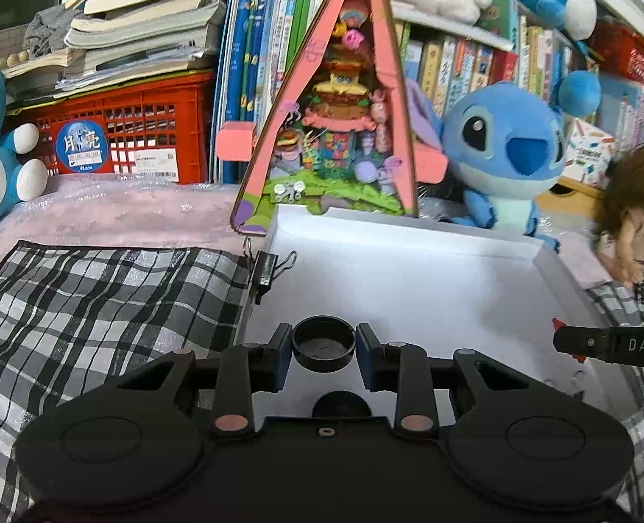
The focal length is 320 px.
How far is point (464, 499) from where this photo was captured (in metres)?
0.037

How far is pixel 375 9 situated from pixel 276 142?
0.141 m

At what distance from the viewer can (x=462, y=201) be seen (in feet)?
1.210

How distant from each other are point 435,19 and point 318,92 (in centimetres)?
19.6

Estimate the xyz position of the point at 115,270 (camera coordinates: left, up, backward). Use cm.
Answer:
(17.6, -0.8, -22.8)

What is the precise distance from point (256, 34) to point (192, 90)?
9.2 cm

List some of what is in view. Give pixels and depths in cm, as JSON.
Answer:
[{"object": "pink triangular toy house", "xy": [340, 128], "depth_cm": 25.7}, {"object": "red crate", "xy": [129, 131], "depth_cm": 31.2}, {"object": "black-and-white checked cloth", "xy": [95, 309], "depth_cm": 19.2}, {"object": "small black round cap", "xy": [323, 353], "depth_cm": 15.6}, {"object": "white shallow box", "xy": [413, 279], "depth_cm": 26.0}, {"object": "black binder clip", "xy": [265, 269], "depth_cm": 21.3}]

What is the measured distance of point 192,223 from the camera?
290 millimetres

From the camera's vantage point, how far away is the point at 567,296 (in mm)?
249

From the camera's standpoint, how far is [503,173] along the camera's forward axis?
0.850ft

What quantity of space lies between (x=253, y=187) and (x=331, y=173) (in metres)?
0.072

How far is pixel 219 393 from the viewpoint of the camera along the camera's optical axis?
7.0cm

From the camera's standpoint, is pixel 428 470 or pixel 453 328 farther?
pixel 453 328

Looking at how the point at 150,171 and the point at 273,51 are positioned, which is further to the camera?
the point at 150,171

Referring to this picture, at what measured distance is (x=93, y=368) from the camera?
0.155 meters

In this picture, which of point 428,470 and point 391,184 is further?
point 391,184

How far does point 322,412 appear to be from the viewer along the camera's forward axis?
16.1cm

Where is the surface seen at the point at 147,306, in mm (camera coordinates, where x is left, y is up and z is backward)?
(124, -33, -199)
